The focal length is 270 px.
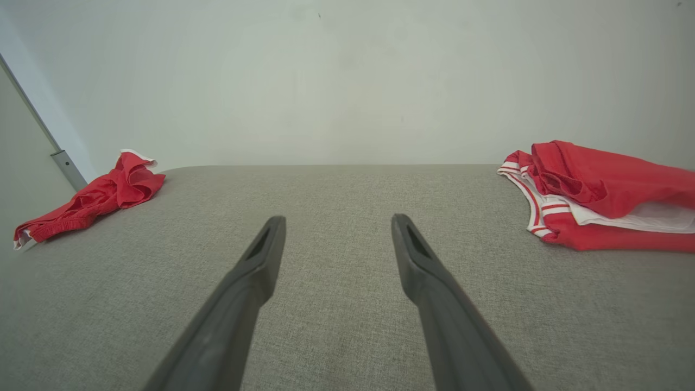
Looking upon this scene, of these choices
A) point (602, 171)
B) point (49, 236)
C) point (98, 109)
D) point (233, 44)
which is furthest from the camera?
point (98, 109)

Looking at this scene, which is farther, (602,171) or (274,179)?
(274,179)

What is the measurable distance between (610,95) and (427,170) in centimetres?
34.5

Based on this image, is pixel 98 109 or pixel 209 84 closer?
pixel 209 84

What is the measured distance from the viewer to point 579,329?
170mm

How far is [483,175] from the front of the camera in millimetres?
363

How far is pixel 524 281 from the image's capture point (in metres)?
0.206

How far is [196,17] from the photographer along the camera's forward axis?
57.0 centimetres

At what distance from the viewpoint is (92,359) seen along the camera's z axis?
209 millimetres

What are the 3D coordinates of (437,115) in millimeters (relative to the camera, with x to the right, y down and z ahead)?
(181, -153, 524)

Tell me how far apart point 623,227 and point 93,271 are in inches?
21.43

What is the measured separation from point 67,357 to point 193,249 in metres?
0.135

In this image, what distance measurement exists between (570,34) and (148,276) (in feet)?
2.200

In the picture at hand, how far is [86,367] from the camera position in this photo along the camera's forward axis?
0.203 metres

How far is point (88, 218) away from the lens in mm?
392

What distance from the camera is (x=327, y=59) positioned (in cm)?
53.3

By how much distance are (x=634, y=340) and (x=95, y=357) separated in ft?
1.312

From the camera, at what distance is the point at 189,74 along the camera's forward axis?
64.3 cm

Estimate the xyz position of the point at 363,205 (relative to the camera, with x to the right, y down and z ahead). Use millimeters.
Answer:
(21, 14, 326)

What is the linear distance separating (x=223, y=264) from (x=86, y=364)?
0.431 ft

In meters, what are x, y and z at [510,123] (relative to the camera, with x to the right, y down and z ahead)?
(0.307, -0.130, 0.492)

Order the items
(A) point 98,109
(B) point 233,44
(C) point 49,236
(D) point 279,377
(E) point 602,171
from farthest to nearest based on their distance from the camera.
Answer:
(A) point 98,109 → (B) point 233,44 → (C) point 49,236 → (E) point 602,171 → (D) point 279,377
